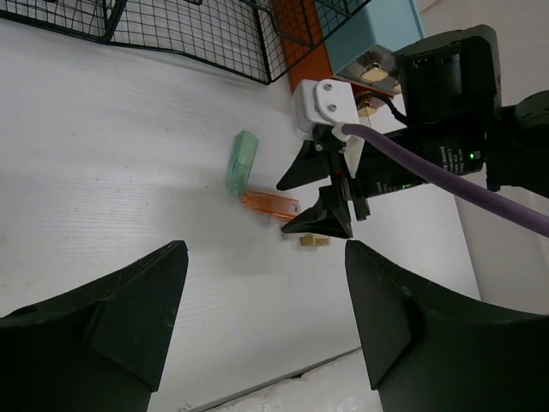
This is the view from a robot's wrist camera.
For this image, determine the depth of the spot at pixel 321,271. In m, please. Approximately 0.447 m
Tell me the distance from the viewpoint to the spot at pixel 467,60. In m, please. Approximately 0.242 m
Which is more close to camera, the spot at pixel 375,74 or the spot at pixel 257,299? The spot at pixel 257,299
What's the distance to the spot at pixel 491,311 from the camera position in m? Approximately 0.068 m
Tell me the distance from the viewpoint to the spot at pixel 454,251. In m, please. Approximately 0.702 m
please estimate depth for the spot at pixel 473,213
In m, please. Approximately 0.754 m
